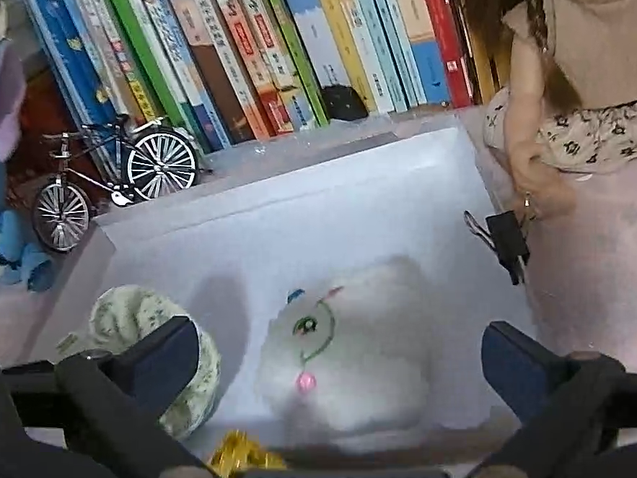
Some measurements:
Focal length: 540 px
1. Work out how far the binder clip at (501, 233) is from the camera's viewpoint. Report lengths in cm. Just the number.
25.3
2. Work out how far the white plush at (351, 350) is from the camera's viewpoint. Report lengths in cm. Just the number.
21.8
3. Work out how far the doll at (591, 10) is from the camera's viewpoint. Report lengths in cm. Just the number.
28.3
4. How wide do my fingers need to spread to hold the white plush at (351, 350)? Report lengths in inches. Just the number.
3.0
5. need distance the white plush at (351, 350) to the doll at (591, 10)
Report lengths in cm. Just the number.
23.5
